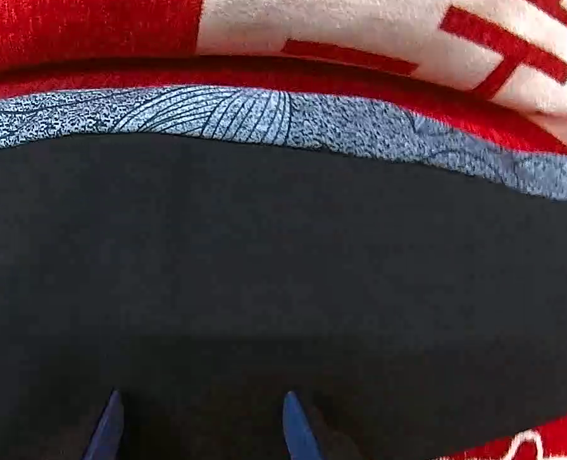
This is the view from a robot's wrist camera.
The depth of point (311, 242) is 14.9 cm.
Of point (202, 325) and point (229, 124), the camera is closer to point (202, 325).
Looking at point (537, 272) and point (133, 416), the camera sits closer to point (133, 416).
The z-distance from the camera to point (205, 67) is 18.1 cm.
